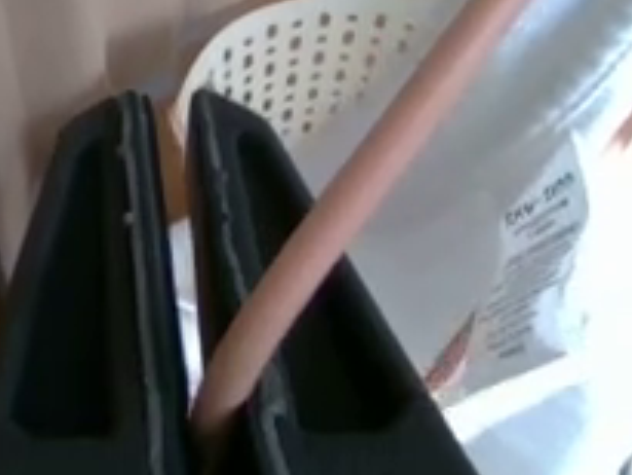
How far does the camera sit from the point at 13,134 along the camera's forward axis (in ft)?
3.722

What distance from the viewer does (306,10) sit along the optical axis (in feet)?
4.085

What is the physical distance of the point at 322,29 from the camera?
50.26 inches

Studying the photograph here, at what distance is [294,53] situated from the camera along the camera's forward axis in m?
1.297

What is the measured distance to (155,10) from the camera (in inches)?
49.04

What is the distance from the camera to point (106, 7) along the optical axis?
114.1 cm
